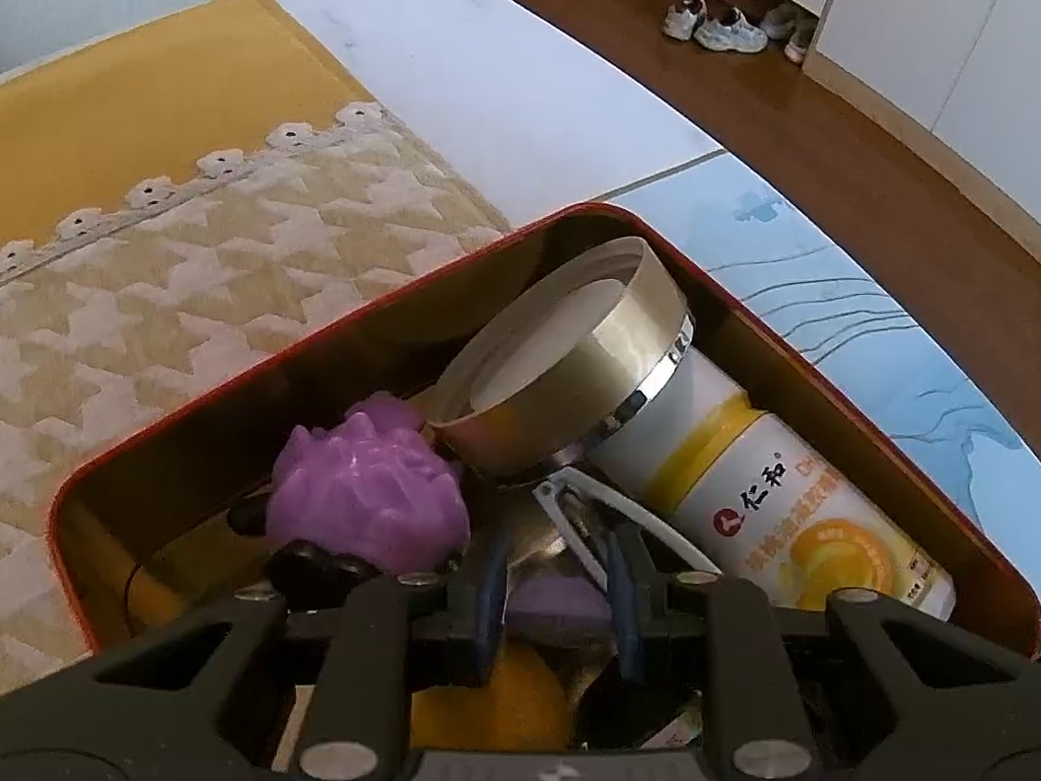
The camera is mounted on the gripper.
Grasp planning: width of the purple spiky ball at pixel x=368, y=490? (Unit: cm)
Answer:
~4.7cm.
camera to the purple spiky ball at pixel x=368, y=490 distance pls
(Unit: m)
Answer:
~0.162m.
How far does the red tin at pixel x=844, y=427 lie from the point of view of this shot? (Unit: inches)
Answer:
~7.2in.
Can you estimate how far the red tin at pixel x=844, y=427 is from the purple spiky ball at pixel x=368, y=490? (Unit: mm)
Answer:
~121mm.
